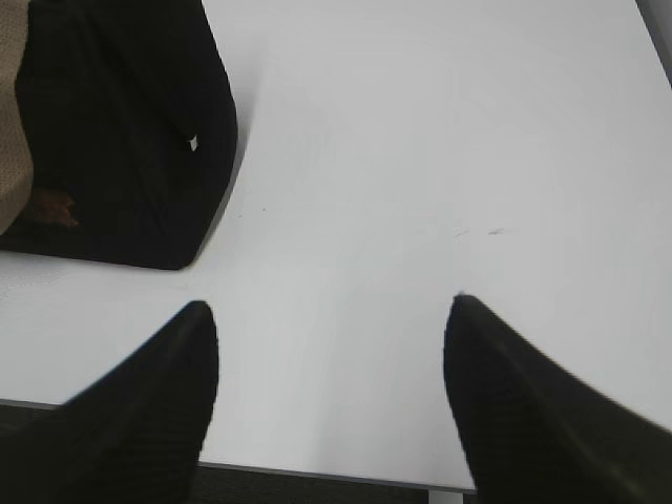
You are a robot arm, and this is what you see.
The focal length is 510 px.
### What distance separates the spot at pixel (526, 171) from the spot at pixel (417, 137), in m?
0.099 m

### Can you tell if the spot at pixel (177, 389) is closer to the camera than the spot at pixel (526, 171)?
yes

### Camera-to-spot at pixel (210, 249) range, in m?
0.406 m

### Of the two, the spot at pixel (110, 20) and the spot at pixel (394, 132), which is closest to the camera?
the spot at pixel (110, 20)

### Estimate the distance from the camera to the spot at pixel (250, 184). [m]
0.440 m

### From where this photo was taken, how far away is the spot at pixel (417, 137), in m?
0.467 m

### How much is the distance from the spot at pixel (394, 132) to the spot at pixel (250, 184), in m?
0.139 m

